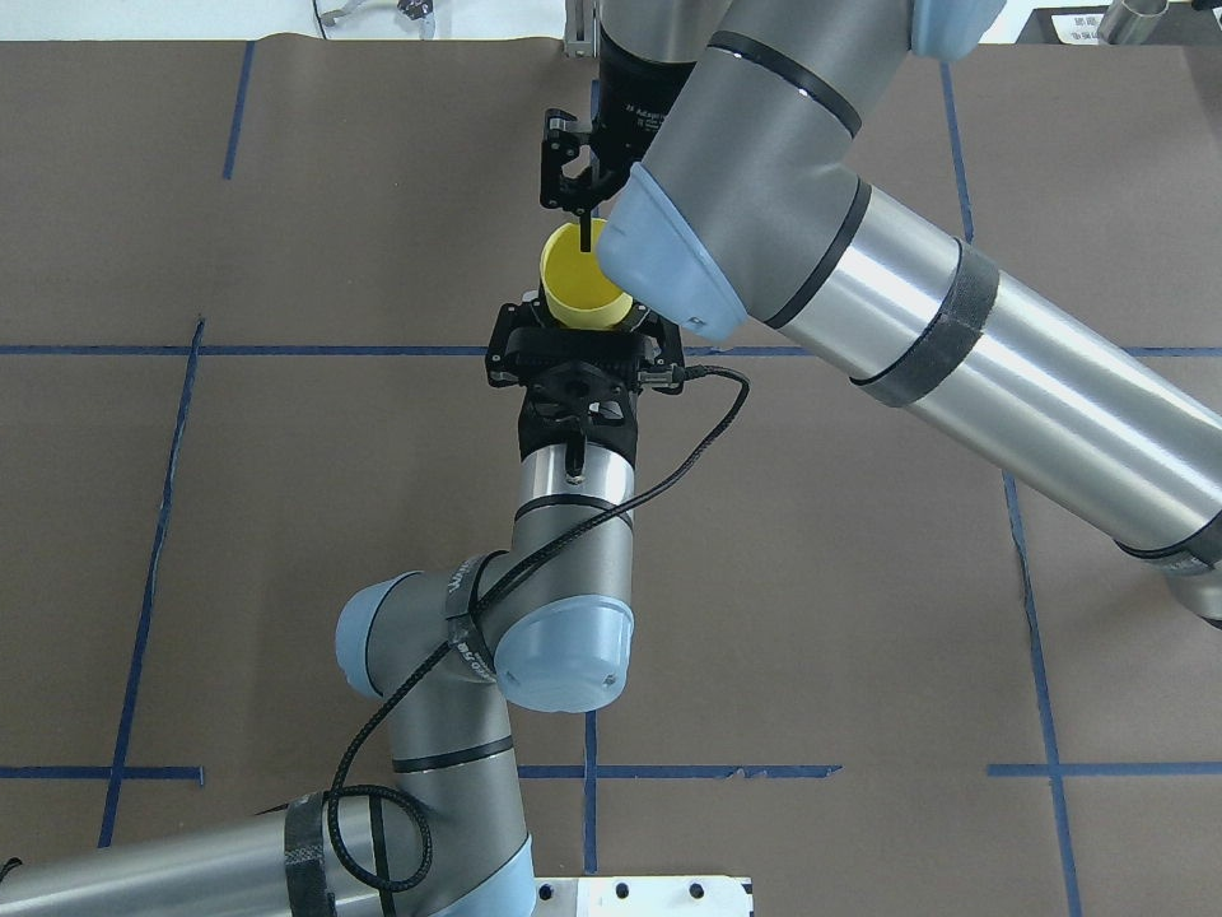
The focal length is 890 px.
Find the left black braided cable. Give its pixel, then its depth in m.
(353, 734), 0.764 m
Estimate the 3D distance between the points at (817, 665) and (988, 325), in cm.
47.7
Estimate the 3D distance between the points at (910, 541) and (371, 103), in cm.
75.6
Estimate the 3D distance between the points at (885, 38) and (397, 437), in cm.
61.8
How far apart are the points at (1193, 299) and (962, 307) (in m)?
0.726
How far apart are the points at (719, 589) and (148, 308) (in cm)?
64.2
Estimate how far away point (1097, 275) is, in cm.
93.3
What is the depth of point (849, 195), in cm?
37.2
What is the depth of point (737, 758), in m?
0.762
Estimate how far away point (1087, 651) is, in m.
0.795
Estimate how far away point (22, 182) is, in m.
0.966
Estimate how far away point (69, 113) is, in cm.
99.5
